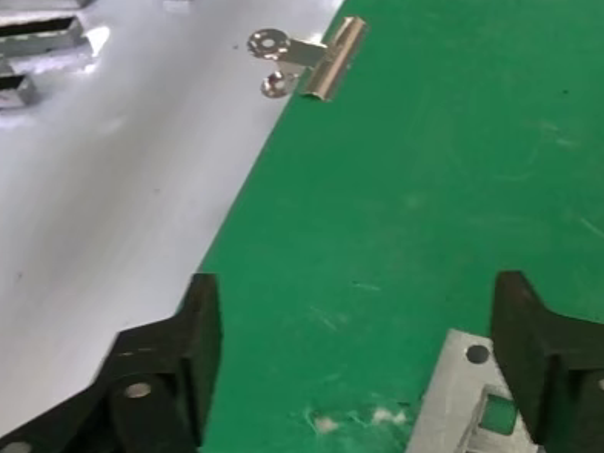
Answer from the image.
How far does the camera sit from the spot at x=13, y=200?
about 53.6 cm
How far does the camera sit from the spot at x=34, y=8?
about 72.9 cm
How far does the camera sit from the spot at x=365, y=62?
about 39.7 cm
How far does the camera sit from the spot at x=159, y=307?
about 43.3 cm
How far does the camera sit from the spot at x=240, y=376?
about 27.8 cm
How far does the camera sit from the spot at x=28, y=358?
about 42.4 cm
